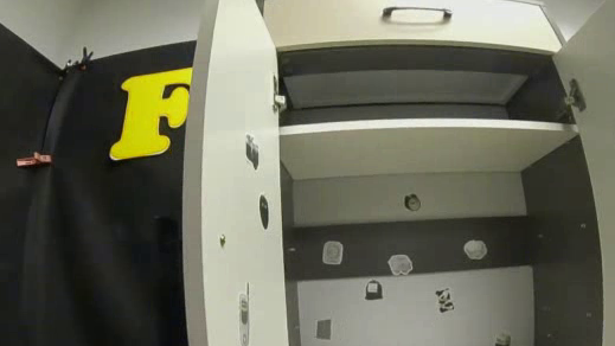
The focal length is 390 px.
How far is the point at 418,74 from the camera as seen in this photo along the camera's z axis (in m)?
0.68

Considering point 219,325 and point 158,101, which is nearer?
point 219,325

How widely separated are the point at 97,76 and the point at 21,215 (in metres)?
0.56

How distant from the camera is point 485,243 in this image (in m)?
0.70

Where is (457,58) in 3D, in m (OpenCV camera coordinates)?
(0.255, -0.242, 0.608)

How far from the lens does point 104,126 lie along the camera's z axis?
1020 millimetres

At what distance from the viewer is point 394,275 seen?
0.70m

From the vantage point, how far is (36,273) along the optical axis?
2.589ft

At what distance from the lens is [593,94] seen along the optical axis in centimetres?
44.1

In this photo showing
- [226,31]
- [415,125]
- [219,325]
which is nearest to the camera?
[219,325]

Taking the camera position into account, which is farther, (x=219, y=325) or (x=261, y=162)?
(x=261, y=162)

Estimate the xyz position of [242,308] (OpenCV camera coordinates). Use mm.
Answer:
(-55, 124, 289)

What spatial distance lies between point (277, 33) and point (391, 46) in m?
0.19

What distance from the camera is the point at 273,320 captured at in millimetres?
383

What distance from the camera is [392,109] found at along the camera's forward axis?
2.639 ft

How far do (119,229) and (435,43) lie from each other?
0.87 m

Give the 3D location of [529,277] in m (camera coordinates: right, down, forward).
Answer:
(0.460, 0.222, 0.659)

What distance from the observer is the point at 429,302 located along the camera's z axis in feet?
2.21

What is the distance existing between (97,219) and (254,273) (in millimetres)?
764

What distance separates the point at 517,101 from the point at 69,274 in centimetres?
118.5

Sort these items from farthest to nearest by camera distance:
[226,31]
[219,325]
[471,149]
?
1. [471,149]
2. [226,31]
3. [219,325]

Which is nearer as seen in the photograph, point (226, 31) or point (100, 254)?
point (226, 31)

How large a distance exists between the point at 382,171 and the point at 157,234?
575 mm
